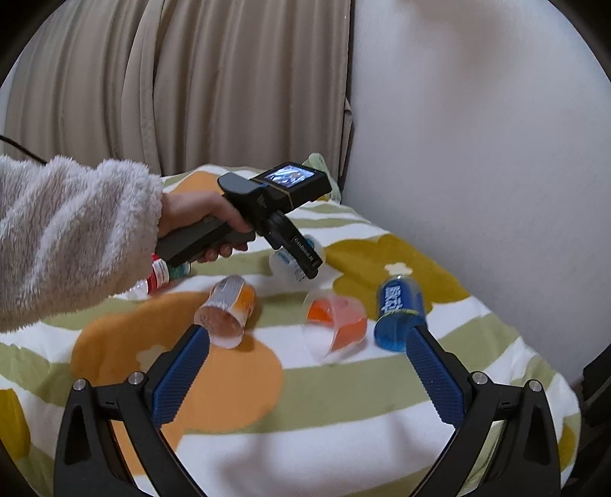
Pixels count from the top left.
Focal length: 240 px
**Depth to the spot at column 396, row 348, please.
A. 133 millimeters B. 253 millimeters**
B

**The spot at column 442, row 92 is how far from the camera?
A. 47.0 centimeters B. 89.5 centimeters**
A

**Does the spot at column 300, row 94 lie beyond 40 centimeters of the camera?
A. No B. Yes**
B

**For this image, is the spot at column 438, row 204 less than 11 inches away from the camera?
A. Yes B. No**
B

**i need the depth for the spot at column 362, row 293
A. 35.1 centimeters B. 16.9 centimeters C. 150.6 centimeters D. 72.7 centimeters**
A

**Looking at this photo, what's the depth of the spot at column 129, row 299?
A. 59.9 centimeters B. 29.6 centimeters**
B

